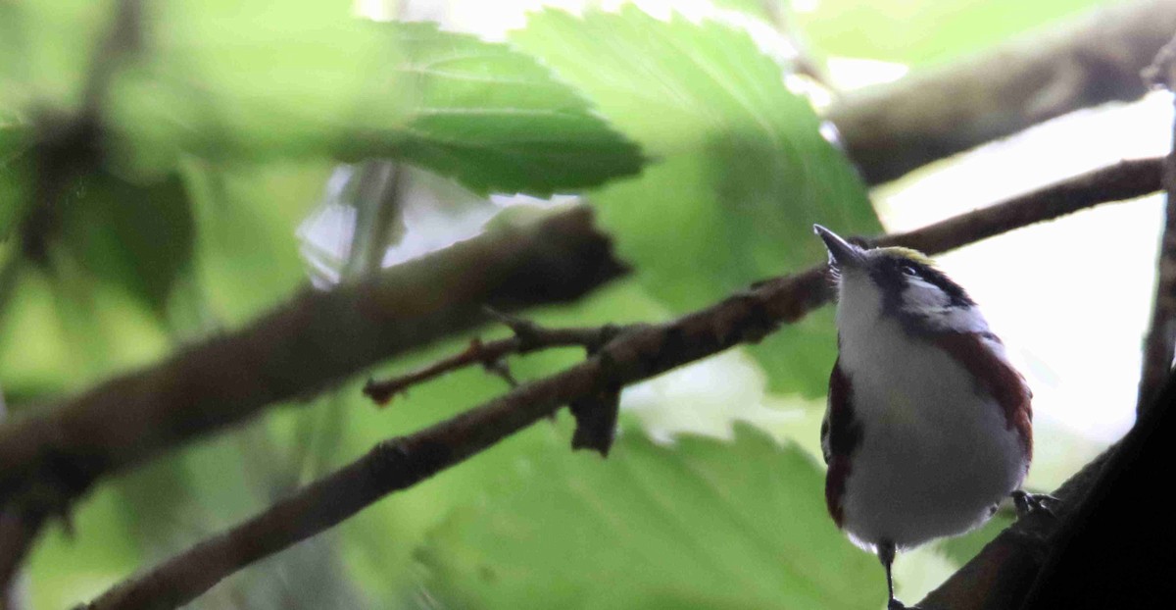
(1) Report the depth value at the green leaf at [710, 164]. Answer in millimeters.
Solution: 327 millimetres
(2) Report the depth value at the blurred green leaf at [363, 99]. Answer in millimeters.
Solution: 325 millimetres
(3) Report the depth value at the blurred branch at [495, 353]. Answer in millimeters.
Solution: 306 millimetres
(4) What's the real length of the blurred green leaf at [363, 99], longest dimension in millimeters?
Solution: 103 millimetres
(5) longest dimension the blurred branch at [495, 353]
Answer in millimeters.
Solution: 51 millimetres
